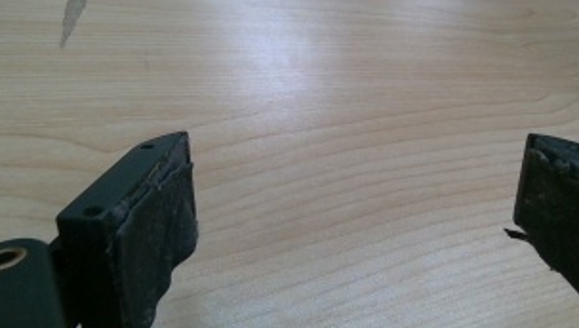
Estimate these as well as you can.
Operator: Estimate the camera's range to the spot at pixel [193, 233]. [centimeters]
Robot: Approx. 9.8cm
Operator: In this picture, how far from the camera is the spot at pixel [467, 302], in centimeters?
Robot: Approx. 13.1cm
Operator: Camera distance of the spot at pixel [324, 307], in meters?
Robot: Approx. 0.124m
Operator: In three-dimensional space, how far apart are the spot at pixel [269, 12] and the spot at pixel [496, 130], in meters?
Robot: Approx. 0.137m
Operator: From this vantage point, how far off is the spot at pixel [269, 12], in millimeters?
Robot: Approx. 233mm
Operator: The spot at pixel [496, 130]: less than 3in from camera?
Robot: Nope
